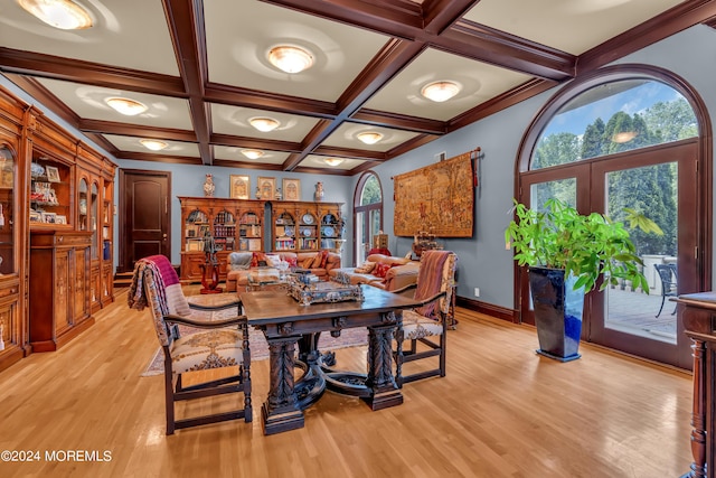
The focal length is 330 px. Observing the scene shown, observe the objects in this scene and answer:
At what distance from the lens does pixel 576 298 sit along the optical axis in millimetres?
3219

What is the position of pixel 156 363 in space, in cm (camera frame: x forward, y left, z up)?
(313, 190, -117)

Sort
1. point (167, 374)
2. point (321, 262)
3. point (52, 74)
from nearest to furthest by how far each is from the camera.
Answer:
point (167, 374)
point (52, 74)
point (321, 262)

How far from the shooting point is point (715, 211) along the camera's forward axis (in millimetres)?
2705

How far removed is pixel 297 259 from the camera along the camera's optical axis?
796cm

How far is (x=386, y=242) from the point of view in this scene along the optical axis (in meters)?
7.55

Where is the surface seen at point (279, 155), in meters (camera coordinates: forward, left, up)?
(7.86, 1.86, 1.98)

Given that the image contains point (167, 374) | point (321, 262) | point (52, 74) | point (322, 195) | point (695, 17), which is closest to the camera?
point (167, 374)

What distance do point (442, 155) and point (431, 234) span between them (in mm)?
1423

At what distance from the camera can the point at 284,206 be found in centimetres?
895

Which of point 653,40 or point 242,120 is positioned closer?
point 653,40

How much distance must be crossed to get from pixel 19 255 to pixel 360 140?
17.2ft

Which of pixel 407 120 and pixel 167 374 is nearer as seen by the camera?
pixel 167 374

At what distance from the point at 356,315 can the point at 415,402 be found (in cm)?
81

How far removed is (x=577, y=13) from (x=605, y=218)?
1.86m

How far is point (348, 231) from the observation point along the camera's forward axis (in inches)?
388

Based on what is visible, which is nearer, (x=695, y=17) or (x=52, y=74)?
(x=695, y=17)

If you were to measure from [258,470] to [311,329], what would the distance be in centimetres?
77

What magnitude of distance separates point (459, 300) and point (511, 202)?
1857mm

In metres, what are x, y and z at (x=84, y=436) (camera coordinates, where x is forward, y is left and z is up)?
(2.00, 1.65, -1.19)

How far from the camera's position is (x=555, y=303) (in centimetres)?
318

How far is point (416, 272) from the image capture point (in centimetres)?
476

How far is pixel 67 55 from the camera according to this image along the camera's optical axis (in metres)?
3.49
